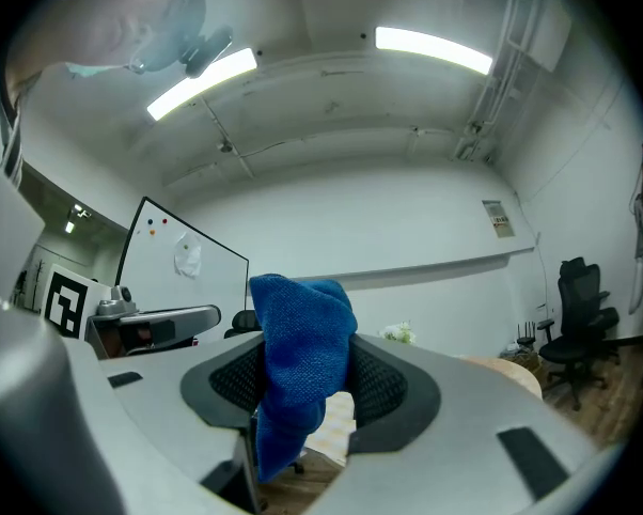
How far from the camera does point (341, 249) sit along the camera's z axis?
160.9 cm

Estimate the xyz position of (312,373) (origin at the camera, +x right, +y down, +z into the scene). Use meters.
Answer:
(-0.004, 0.060, 0.073)

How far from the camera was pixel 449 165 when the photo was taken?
1794 mm

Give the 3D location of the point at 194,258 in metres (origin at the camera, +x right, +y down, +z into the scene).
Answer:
(-0.884, 0.005, 0.942)

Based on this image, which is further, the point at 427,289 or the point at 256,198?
the point at 256,198

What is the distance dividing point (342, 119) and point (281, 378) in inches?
94.93

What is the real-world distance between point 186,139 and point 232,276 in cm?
212.0

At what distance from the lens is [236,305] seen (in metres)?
1.380

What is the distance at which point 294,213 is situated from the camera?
6.029 ft

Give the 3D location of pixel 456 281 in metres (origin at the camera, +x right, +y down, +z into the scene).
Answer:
(1.469, 0.261, 1.460)

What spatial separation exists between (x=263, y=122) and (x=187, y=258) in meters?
1.856

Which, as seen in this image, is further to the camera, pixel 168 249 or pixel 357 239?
pixel 357 239

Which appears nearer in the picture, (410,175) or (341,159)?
(410,175)

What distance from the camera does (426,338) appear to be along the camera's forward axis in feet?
4.410

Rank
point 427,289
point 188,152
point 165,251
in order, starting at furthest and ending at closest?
point 188,152, point 427,289, point 165,251

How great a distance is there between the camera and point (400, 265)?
1472 millimetres

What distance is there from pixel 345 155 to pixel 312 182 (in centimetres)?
63.5

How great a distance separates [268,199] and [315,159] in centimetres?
86.9

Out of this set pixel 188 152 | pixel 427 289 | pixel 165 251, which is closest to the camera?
pixel 165 251

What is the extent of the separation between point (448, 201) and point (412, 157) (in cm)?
82.2

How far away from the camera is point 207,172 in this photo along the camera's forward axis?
1.955 metres

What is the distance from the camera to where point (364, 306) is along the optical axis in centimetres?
154.1

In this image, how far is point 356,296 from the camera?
1.584 metres
